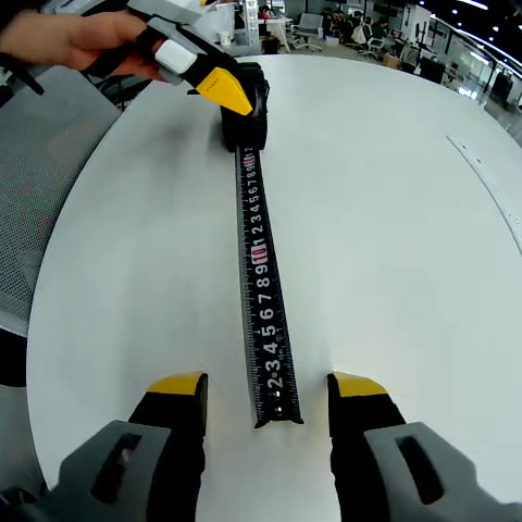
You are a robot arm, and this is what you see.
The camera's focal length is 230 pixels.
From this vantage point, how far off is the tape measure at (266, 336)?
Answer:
0.124 metres, roughly.
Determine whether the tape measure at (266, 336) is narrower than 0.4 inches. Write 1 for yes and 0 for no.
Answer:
0
